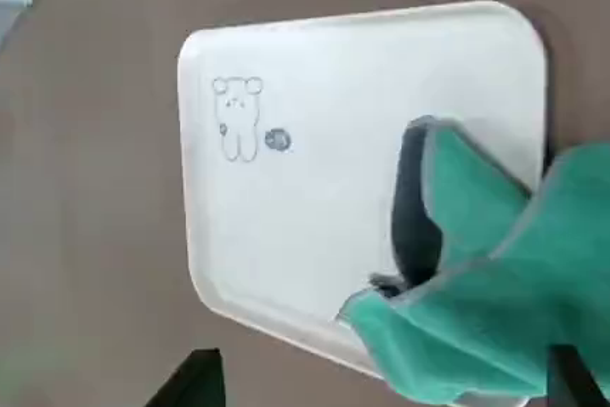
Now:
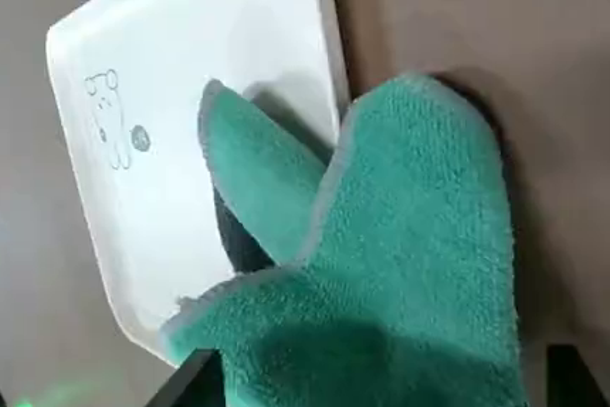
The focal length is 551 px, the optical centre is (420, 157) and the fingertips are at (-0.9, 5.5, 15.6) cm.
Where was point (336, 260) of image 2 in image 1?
[533, 255]
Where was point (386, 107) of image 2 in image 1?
[599, 160]
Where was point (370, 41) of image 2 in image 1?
[568, 111]
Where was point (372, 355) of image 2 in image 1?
[566, 318]
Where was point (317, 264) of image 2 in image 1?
[517, 257]
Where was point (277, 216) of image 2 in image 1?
[480, 222]
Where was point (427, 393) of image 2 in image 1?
out of view
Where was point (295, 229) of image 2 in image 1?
[495, 232]
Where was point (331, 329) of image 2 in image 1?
[531, 299]
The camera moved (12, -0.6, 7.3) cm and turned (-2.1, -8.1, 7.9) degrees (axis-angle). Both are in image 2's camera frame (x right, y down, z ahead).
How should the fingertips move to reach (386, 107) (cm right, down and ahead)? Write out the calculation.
Match in image 1: (599, 160)
Lens distortion: small
Corrected for the turn = (599, 160) rotated by (2.1, 8.1, -7.9) degrees = (687, 108)
Disparity in x = 687 - 386 = 301 px
Pixels from centre = 687 - 420 = 267 px
Depth = (focal length · move right - pixels from centre · move ahead) / disparity = (551 · 12 - 267 · 7.3) / 301 = (6612 - 1949.1) / 301 = 4662.9 / 301 = 15.5 cm
Right of the camera = (x - centre x) · depth / focal length = (386 - 420) · 15.5 / 551 = -1.0 cm
Down from the camera = (y - centre y) · depth / focal length = (107 - 157) · 15.5 / 551 = -1.4 cm
From the fingertips = (right, down, depth) - fingertips = (-1.0, -1.4, 15.5) - (-0.9, 5.5, 15.6) = (-0.1, -6.9, -0.1) cm
Between the fingers? no
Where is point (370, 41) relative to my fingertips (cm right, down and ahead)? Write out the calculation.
Match in image 1: (568, 111)
Lens distortion: small
Corrected for the turn = (568, 111) rotated by (2.1, 8.1, -7.9) degrees = (646, 61)
Disparity in x = 646 - 370 = 276 px
Pixels from centre = 646 - 420 = 226 px
Depth = (focal length · move right - pixels from centre · move ahead) / disparity = (551 · 12 - 226 · 7.3) / 276 = (6612 - 1649.8) / 276 = 4962.2 / 276 = 18.0 cm
Right of the camera = (x - centre x) · depth / focal length = (370 - 420) · 18.0 / 551 = -1.6 cm
Down from the camera = (y - centre y) · depth / focal length = (41 - 157) · 18.0 / 551 = -3.8 cm
From the fingertips = (right, down, depth) - fingertips = (-1.6, -3.8, 18.0) - (-0.9, 5.5, 15.6) = (-0.7, -9.3, 2.4) cm
Between the fingers? no
